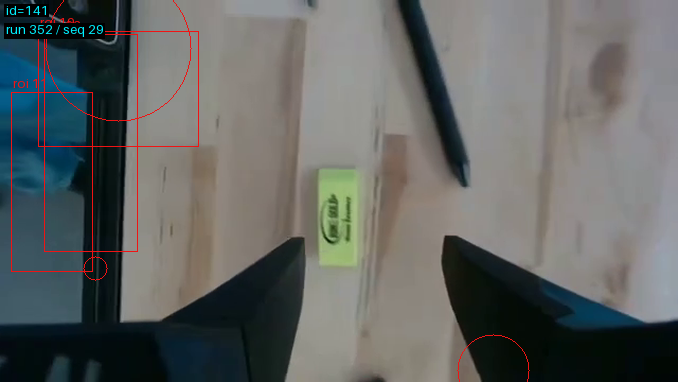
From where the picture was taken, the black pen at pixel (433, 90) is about 6.7 in away.
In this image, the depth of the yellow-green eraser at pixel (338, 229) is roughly 7.0 in.
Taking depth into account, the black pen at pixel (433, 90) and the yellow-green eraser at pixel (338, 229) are 3.3 in apart.
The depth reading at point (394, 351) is 7.2 in.
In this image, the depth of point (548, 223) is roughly 6.9 in.
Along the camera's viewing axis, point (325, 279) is 7.1 in out.
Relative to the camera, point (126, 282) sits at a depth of 7.3 in.
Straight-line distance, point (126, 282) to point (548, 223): 8.9 in.
